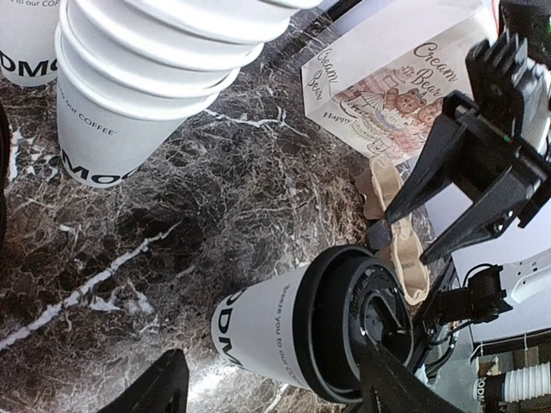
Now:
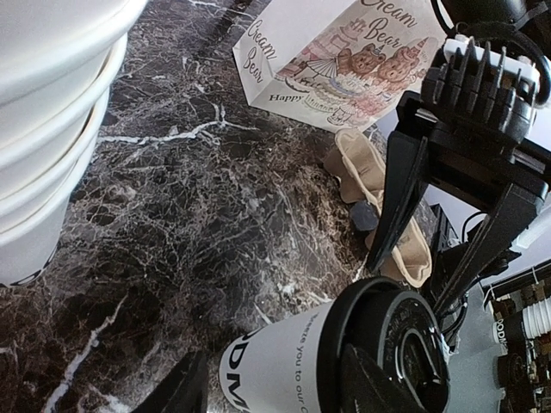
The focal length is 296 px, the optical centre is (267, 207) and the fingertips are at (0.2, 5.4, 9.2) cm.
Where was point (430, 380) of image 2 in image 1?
[395, 331]
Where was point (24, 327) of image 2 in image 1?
[92, 217]
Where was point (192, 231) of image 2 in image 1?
[241, 194]
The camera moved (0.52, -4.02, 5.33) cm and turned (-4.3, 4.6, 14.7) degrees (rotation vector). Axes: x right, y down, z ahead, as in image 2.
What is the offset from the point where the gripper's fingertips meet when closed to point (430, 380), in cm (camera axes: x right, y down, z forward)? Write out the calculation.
In image 1: (395, 331)
Lens distortion: too large to triangulate
Depth by eye ≈ 10.7 cm
Right of the camera ≈ 7.6 cm
Down from the camera ≈ 8.1 cm
Offset = (right, down, depth) − fingertips = (7.6, 8.1, 10.7) − (0.2, 5.4, 9.2) = (7.4, 2.7, 1.5) cm
Would closing now pinch that exact spot? no
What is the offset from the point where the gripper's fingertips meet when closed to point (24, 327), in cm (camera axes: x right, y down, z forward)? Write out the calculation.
In image 1: (92, 217)
Lens distortion: too large to triangulate
Depth by eye ≈ 11.5 cm
Right of the camera ≈ -13.4 cm
Down from the camera ≈ 6.6 cm
Offset = (right, down, depth) − fingertips = (-13.4, 6.6, 11.5) − (0.2, 5.4, 9.2) = (-13.6, 1.2, 2.3) cm
Would closing now pinch that exact spot? no
